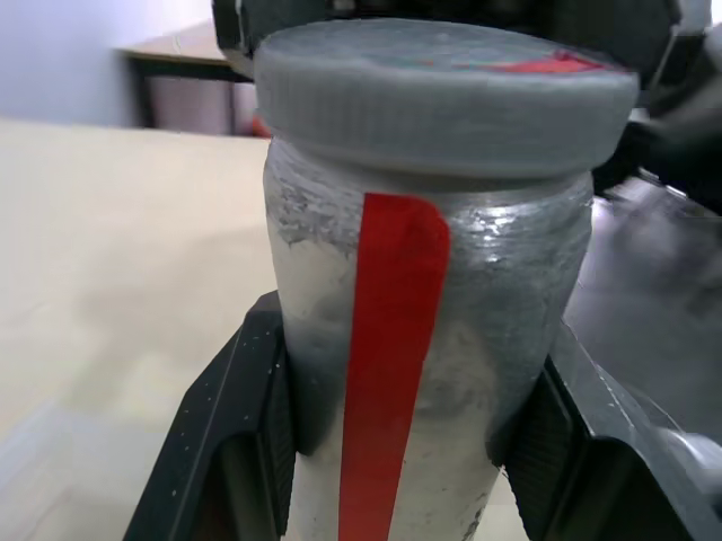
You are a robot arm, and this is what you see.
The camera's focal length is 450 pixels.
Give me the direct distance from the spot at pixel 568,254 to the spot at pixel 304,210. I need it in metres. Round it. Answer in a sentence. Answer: The distance of the spot at pixel 568,254 from the spot at pixel 304,210 is about 0.04 m.
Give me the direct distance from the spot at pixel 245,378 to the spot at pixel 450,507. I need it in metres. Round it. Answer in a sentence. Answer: The distance of the spot at pixel 245,378 from the spot at pixel 450,507 is about 0.04 m.
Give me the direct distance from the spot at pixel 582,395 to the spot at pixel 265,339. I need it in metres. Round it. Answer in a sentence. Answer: The distance of the spot at pixel 582,395 from the spot at pixel 265,339 is about 0.05 m.
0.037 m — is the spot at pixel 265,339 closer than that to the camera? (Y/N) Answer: N
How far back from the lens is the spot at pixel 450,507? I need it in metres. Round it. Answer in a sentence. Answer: In camera coordinates, the spot at pixel 450,507 has a depth of 0.08 m.
